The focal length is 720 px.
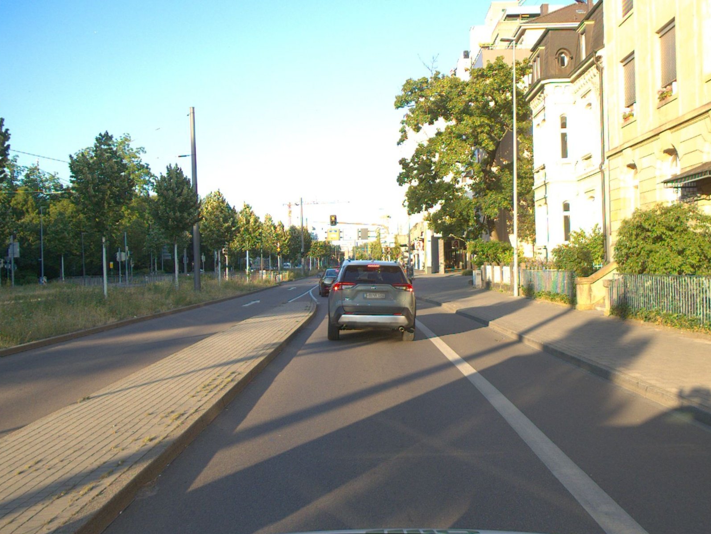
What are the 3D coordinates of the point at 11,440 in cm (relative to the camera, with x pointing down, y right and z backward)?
(151, -314, -670)

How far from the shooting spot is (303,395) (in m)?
8.82

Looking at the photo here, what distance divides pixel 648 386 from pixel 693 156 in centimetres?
1485

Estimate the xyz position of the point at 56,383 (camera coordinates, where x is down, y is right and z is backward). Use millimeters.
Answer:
(1598, -4299, -10532)

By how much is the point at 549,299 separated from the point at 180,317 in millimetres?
12527

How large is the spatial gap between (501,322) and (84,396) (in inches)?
478

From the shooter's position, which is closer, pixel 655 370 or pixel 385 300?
pixel 655 370

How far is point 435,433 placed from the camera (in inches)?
268

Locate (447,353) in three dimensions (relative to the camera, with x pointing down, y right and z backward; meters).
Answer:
(1.53, 1.71, -13.25)

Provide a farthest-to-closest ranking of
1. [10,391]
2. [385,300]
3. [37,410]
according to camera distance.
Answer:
[385,300], [10,391], [37,410]

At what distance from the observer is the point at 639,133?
25.8 m

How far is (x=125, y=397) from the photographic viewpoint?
8353 millimetres

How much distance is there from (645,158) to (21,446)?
77.1 feet

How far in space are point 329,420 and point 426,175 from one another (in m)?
36.8

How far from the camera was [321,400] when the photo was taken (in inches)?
333

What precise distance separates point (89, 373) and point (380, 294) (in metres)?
5.49

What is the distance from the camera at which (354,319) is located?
1408 cm

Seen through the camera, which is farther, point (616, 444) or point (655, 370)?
point (655, 370)

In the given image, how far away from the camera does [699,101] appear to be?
21.0 m

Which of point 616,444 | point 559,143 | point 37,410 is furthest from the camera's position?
point 559,143

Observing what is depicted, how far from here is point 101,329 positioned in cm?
1823

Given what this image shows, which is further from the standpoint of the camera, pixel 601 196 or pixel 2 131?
pixel 601 196

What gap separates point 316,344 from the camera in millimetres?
14522
